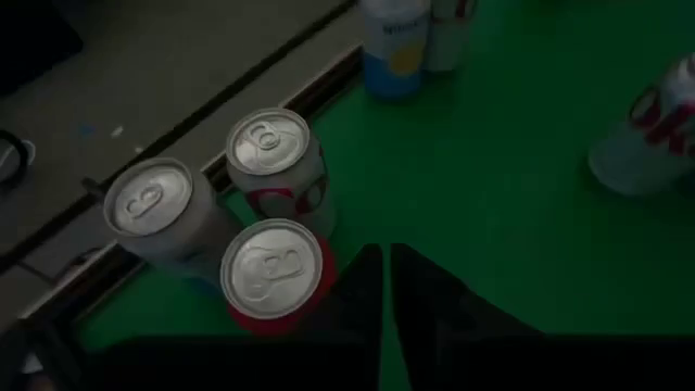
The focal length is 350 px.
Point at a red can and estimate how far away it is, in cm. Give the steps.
Location: (270, 272)
Edges: (233, 316), (311, 234)
Apparent size = √((311 − 233)² + (316 − 234)²) = 113 px
Real size ≈ 5.9 cm
Distance from the camera = focal length × real size ÷ apparent size = 350 × 5.9 ÷ 113 = 18.3 cm
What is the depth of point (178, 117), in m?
1.62
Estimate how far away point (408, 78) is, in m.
0.37
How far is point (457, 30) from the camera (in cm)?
35.8
